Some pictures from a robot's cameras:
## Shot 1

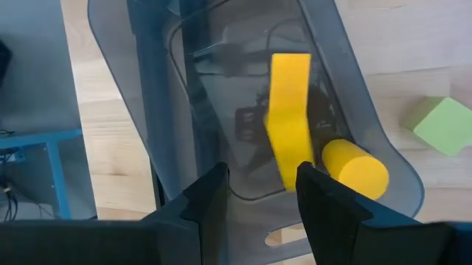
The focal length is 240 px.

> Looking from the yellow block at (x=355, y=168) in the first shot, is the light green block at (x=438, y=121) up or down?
up
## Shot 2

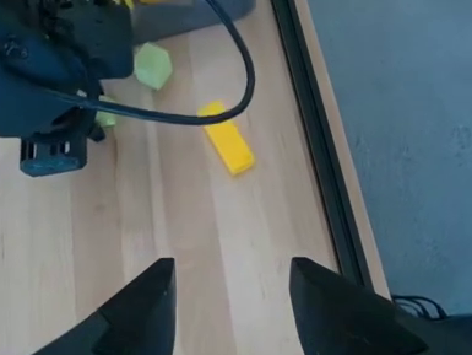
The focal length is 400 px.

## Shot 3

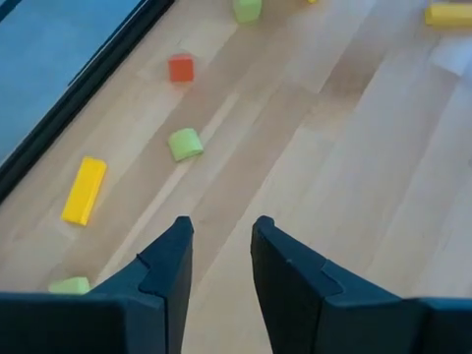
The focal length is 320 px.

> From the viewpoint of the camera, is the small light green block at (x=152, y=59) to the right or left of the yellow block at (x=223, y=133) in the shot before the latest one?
left
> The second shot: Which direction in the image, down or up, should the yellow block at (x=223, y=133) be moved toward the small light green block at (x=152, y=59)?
up
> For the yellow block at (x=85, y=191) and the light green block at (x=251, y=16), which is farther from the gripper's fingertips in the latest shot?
the light green block
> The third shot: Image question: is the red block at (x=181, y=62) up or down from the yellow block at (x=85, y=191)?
up
